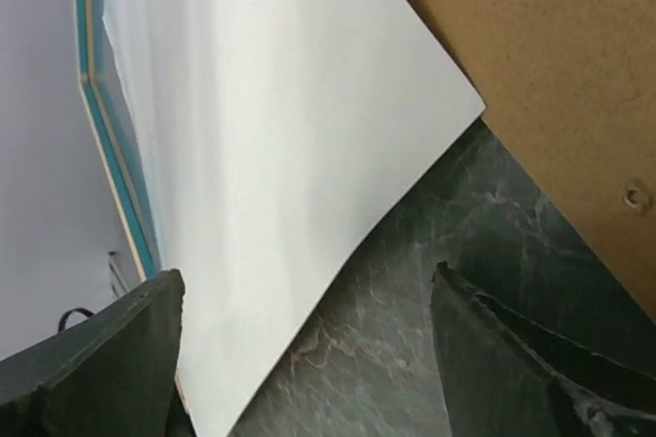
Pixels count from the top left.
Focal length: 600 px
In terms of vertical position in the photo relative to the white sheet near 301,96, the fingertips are further down.
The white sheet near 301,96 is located 6.6 centimeters from the end effector's fingertips.
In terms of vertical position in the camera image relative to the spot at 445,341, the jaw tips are further up.
